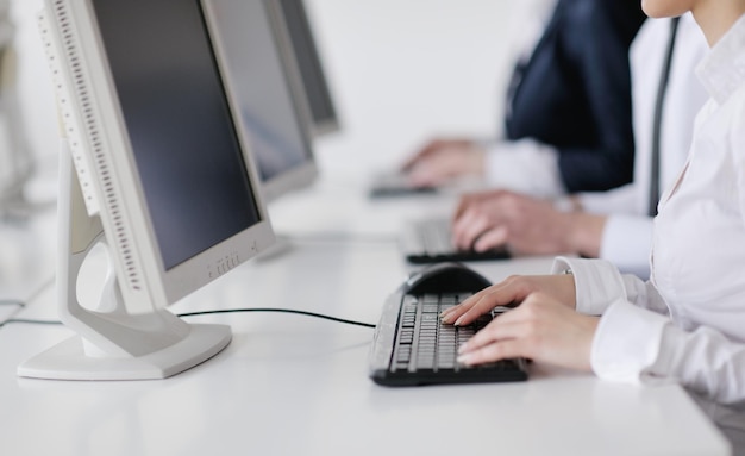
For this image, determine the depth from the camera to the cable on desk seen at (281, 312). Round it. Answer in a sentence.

That's 7 ft.

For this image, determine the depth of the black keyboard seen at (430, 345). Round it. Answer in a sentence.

That's 6 ft.

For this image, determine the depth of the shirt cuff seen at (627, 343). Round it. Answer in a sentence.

That's 5 ft.

